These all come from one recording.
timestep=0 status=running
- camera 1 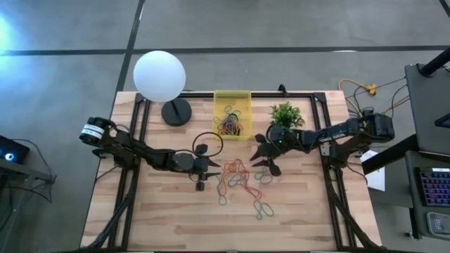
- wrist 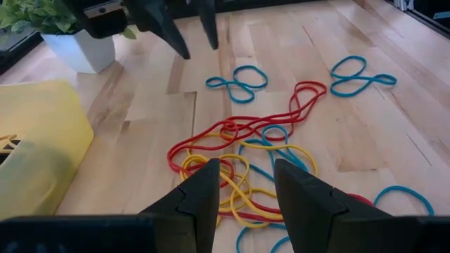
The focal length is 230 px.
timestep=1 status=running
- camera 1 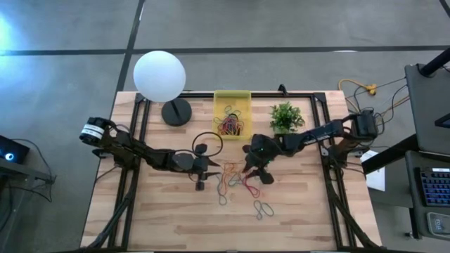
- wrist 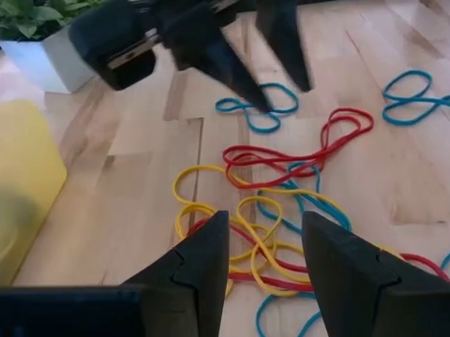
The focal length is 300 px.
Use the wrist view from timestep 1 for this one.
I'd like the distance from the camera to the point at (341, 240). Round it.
3 inches
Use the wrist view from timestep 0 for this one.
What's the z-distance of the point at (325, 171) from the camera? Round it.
8 inches
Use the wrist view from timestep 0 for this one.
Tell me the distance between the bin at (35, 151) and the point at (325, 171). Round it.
9 inches
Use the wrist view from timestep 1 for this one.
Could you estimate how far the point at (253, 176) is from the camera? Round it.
9 inches
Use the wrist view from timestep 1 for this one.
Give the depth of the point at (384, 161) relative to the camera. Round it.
9 inches
